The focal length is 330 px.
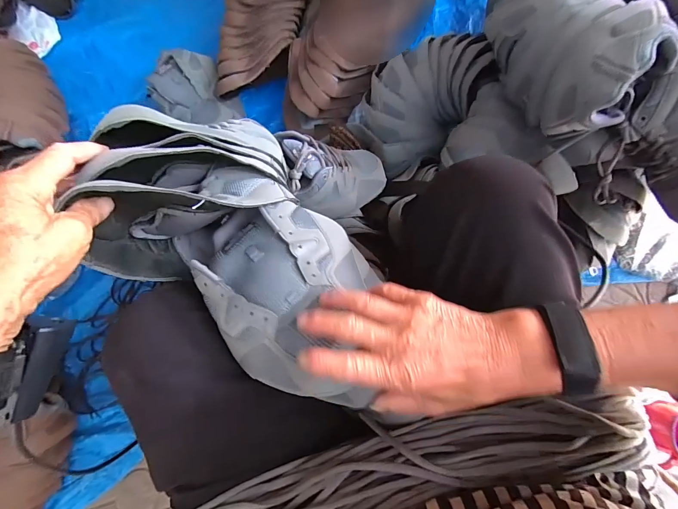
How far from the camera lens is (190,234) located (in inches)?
16.38

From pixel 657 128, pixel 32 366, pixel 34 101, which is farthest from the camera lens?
pixel 34 101

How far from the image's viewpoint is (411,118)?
2.120 feet

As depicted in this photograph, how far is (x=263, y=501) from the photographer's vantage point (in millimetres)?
289

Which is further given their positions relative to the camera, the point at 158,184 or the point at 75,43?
the point at 75,43

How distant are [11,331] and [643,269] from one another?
99.4 centimetres

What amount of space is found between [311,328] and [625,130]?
0.465 m

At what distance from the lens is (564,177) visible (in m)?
0.472

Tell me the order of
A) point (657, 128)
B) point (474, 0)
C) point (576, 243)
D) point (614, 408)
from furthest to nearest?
point (474, 0)
point (576, 243)
point (657, 128)
point (614, 408)

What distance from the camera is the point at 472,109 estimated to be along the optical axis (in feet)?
1.884

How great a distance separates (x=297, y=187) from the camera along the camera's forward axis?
1.600 feet

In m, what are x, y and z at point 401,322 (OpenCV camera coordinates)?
(0.047, 0.052, 0.253)

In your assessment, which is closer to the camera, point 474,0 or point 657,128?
point 657,128

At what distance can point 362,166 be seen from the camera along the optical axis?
573 millimetres

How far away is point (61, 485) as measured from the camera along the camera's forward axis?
621 mm

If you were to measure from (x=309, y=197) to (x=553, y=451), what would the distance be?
0.398 m

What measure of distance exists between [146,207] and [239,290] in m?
0.121

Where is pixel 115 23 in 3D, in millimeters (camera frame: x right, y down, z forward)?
(-625, -646, 929)

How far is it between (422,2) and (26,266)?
85.0 cm

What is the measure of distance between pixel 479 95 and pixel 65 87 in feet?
3.249

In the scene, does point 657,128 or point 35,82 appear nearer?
point 657,128

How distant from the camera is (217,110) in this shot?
0.810 meters

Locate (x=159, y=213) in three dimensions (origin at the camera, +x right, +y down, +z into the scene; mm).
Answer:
(-166, -38, 307)
